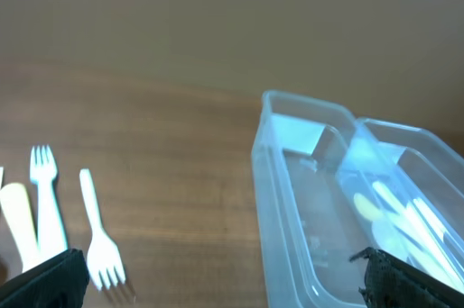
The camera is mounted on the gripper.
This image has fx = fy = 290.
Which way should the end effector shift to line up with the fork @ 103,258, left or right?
left
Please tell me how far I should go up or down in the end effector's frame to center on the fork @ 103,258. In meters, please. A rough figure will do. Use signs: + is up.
-0.12
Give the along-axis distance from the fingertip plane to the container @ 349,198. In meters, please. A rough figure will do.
0.27
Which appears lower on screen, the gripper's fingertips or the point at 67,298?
The point at 67,298
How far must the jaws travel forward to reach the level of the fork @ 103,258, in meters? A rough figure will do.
0.12
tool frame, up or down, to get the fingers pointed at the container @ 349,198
down
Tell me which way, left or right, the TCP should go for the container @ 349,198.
right
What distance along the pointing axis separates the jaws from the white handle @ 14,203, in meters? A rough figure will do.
0.16
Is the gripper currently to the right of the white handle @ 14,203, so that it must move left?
Yes
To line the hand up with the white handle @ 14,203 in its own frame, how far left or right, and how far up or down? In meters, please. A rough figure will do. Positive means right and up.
(-0.20, -0.09)
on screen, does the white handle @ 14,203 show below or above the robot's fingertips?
Above
